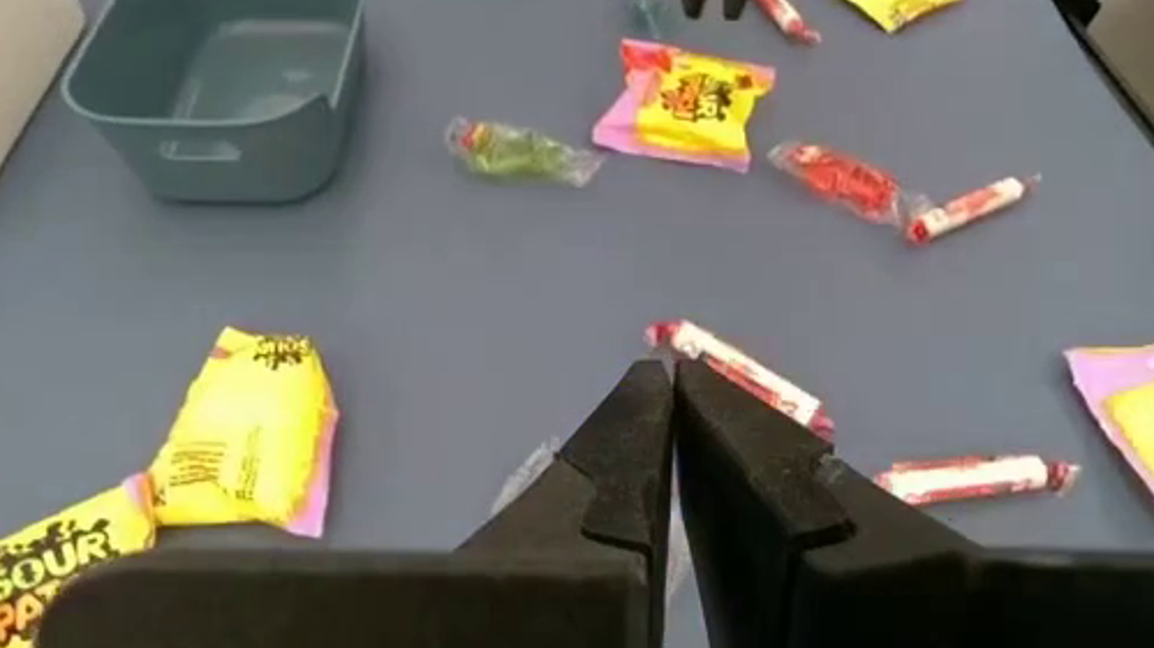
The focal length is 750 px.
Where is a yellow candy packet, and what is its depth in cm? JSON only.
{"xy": [239, 470], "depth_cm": 24.9}
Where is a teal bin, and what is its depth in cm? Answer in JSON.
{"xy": [213, 75], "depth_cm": 39.0}
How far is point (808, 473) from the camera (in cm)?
7.0
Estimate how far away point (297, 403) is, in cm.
26.0
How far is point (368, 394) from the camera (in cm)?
29.0
